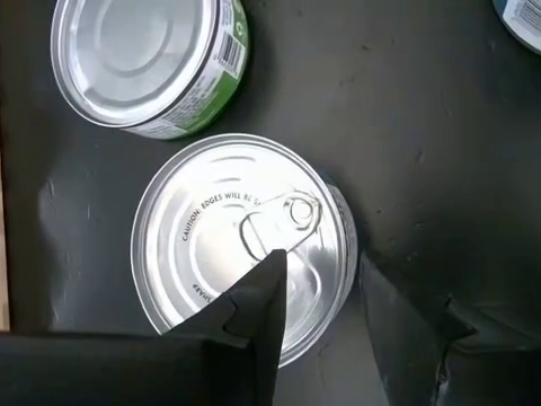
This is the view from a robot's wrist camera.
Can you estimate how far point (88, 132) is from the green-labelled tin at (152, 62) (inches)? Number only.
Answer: 3.1
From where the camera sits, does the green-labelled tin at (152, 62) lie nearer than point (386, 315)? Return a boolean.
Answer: False
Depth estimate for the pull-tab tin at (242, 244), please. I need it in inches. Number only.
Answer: 5.5
